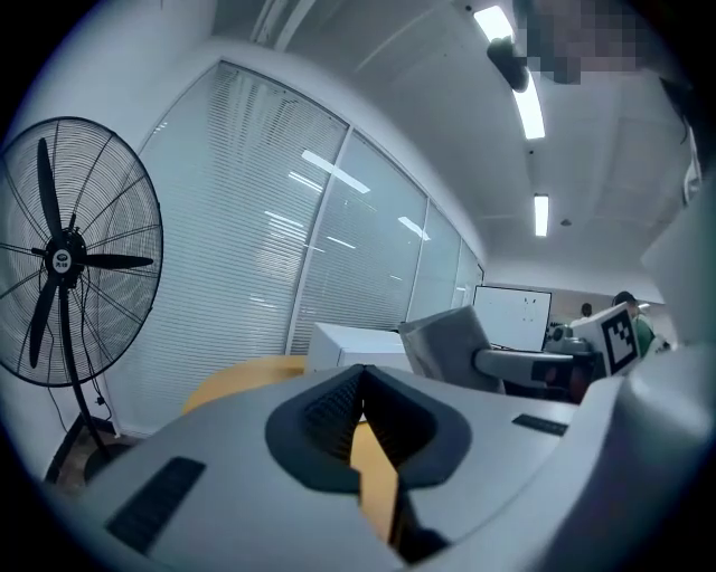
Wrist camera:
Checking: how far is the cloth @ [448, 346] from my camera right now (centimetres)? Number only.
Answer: 15.7
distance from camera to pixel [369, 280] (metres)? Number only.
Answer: 1.278
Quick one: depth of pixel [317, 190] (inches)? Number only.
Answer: 37.4
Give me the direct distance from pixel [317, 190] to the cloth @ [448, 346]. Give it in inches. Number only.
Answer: 42.8
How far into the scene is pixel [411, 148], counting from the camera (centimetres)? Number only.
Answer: 149.2
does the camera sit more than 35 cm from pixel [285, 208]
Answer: yes
